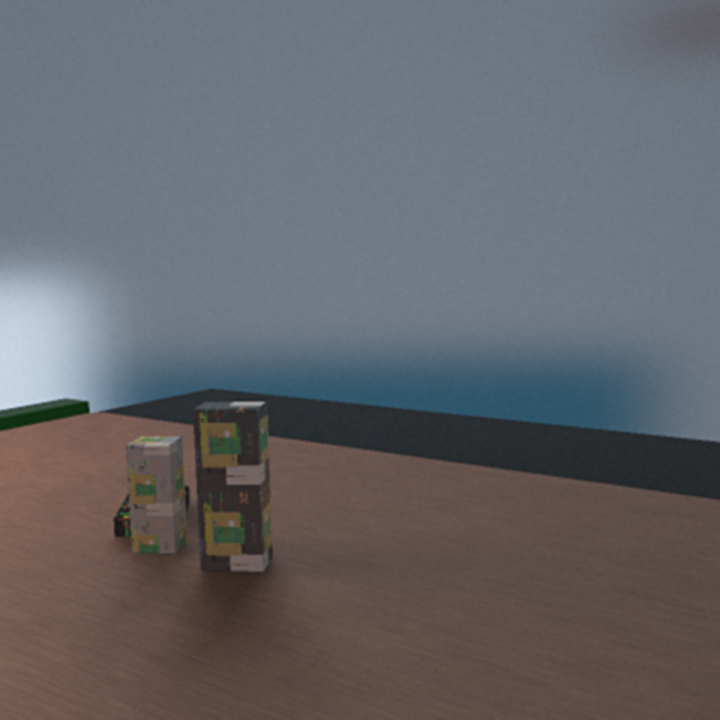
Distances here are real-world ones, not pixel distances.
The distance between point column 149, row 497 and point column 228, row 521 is 9cm.
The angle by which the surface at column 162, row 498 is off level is 90°.
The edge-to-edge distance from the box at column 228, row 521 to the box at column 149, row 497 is 3cm.
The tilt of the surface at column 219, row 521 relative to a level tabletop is 90°.
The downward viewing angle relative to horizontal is 7°.
